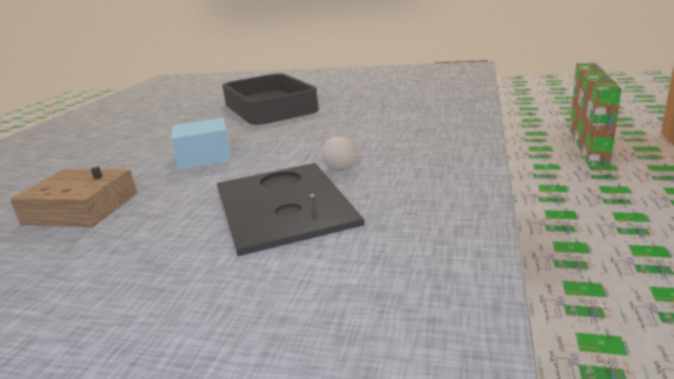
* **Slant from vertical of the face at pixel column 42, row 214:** 0 deg
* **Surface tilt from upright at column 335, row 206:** 90 deg
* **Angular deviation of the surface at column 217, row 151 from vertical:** 0 deg
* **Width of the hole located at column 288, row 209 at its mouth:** 0.03 meters
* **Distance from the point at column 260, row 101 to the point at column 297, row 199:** 0.34 meters
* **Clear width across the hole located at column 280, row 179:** 0.05 meters
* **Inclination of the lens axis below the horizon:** 25 deg
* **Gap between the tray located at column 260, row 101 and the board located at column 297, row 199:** 0.24 meters
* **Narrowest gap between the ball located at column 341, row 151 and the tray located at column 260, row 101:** 0.24 meters
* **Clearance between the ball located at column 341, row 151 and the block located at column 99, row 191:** 0.24 meters
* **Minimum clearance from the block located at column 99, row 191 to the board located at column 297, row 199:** 0.11 meters
